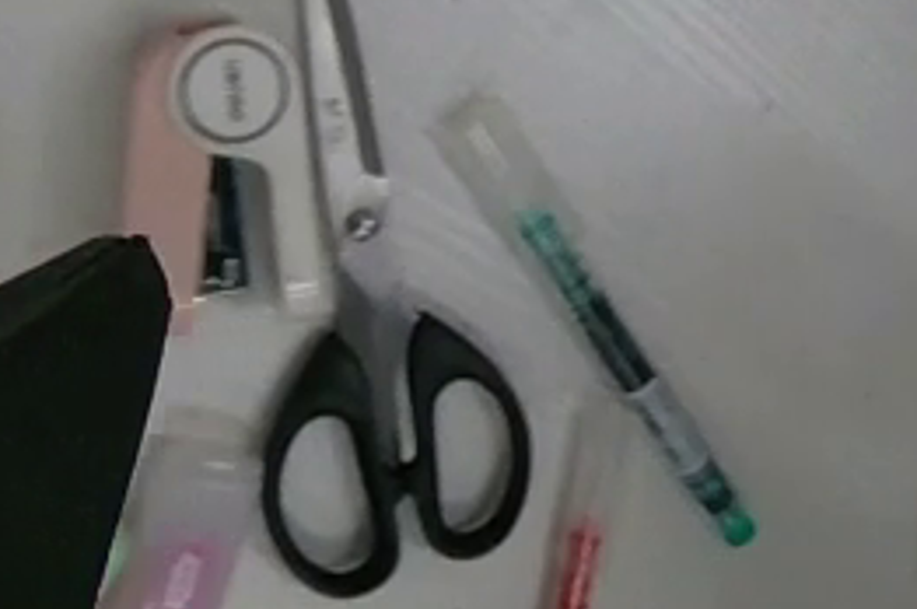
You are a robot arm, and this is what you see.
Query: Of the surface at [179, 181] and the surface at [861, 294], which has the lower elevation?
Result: The surface at [861, 294].
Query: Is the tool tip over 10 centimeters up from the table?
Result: Yep.
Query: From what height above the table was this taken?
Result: 29.7 centimeters.
